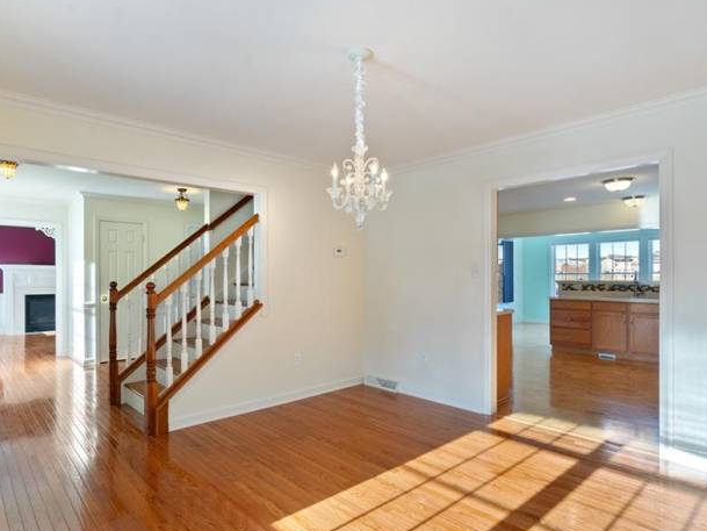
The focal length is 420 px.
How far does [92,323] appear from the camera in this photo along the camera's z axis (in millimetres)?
5929

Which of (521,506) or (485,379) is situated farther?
(485,379)

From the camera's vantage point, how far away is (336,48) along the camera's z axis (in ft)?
7.88

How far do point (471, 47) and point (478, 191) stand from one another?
210 centimetres

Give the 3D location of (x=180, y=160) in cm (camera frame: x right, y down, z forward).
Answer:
(-159, -95, 373)

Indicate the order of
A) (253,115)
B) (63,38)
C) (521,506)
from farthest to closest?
(253,115), (521,506), (63,38)

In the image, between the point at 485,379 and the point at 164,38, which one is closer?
the point at 164,38

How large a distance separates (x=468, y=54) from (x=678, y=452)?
319 cm

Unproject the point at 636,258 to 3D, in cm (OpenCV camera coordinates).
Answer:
(608, -13, 986)

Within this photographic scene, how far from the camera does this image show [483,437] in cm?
367

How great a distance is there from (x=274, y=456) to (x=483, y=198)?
3.11 m

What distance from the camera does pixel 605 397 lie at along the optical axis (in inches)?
197

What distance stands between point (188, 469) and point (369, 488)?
127 cm

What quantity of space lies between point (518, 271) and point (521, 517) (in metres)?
10.7

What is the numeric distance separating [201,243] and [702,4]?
4.95 meters

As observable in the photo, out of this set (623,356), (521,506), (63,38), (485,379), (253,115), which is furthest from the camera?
(623,356)

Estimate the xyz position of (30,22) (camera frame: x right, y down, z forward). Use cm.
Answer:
(-163, -122, 200)

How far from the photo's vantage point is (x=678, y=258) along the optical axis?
334 centimetres

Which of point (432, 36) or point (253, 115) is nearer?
point (432, 36)

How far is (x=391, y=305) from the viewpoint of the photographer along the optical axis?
514 centimetres

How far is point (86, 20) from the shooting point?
2.01 m

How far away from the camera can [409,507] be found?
2.51 meters

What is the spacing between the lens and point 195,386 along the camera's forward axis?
3.75m
